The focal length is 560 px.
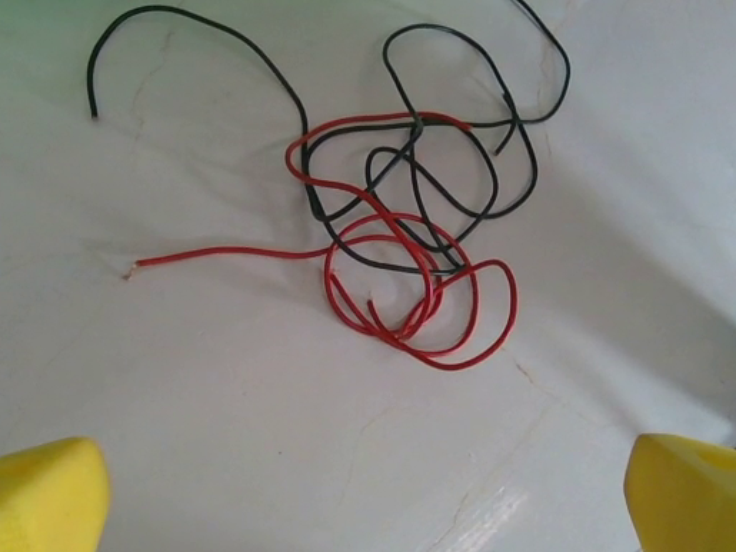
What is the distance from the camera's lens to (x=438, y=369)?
12.37 inches

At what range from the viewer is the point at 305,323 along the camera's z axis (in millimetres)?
298

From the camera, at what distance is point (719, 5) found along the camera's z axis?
513 mm

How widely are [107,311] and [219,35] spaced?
0.588 feet

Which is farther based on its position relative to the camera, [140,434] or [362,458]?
[362,458]

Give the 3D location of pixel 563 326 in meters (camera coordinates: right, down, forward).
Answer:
(0.120, 0.031, 0.349)

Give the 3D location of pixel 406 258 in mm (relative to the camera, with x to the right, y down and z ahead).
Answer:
(22, -11, 328)

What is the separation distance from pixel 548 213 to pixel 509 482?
17.1cm

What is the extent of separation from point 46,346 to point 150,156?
0.361 feet

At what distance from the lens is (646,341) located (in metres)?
0.367

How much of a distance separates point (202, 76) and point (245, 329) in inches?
5.98

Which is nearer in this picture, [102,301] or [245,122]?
[102,301]

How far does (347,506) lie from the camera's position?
0.909ft

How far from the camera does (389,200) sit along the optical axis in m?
0.336

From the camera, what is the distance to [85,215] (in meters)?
0.278

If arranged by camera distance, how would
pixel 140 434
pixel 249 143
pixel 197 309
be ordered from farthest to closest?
1. pixel 249 143
2. pixel 197 309
3. pixel 140 434

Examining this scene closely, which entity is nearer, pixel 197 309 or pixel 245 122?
pixel 197 309

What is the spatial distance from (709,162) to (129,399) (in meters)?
0.445

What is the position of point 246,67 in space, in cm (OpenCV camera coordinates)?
(-7.3, -12.6, 33.3)

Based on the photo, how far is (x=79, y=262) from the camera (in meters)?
0.270

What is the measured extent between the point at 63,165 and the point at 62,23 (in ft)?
0.290

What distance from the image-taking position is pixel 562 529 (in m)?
0.310

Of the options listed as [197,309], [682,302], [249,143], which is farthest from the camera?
[682,302]
